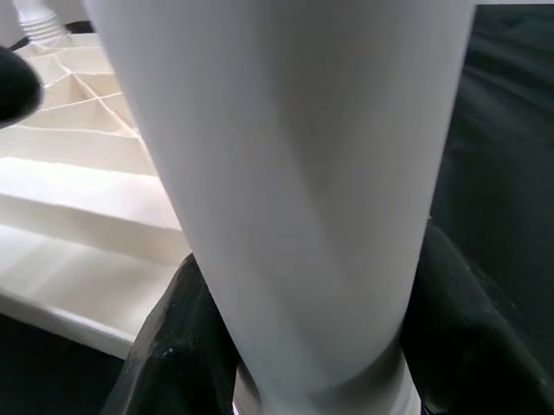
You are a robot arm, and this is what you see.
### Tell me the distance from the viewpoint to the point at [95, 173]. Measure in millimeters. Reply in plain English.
Looks like 243 millimeters.

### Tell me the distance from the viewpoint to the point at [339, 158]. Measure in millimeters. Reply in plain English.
Looks like 51 millimeters.

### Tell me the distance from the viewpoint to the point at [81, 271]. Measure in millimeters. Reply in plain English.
Looks like 200 millimeters.

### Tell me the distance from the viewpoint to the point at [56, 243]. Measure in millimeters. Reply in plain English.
Looks like 222 millimeters.

